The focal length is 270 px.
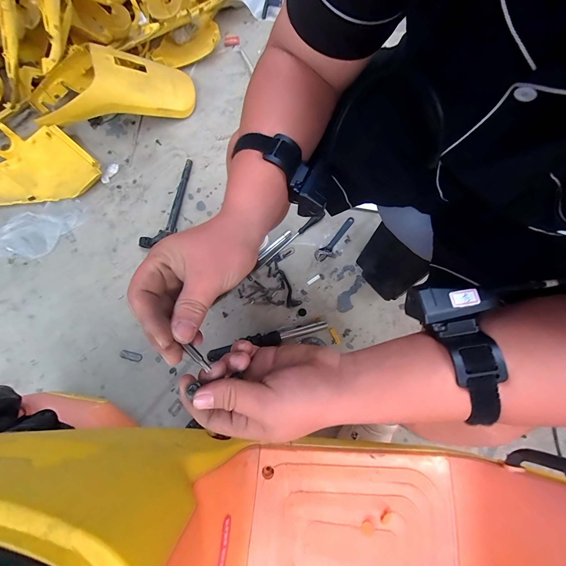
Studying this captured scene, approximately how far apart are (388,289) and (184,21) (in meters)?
1.380

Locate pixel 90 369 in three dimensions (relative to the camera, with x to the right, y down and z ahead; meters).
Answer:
(-0.584, 0.263, 0.819)

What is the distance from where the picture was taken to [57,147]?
1.054 m

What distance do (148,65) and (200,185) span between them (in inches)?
22.03

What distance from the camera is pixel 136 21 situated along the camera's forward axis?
1.219 m

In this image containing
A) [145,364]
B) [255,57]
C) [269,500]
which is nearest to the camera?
[269,500]

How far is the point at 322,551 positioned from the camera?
1.397 feet

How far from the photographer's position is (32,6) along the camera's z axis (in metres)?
1.091

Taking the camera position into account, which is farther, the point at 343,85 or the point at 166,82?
the point at 166,82

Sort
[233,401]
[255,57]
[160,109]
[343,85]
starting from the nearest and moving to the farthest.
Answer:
[233,401] → [343,85] → [160,109] → [255,57]

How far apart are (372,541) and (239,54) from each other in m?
1.677

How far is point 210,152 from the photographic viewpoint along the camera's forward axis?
3.401 feet

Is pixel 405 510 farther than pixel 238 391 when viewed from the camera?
Yes

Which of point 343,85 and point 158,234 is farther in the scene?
point 158,234

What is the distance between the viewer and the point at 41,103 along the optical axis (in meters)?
1.083

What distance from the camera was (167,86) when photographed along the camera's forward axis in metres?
1.078

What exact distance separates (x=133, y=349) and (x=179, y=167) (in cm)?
67.3

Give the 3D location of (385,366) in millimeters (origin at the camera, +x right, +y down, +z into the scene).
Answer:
(85, 69, 223)

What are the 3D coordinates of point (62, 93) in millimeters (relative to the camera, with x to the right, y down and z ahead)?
(-887, -762, 1085)

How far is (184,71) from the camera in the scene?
1.159 metres

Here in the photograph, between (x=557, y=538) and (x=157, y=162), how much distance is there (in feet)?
4.387

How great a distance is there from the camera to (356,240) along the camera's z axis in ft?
2.973

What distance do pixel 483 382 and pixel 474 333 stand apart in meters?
0.040
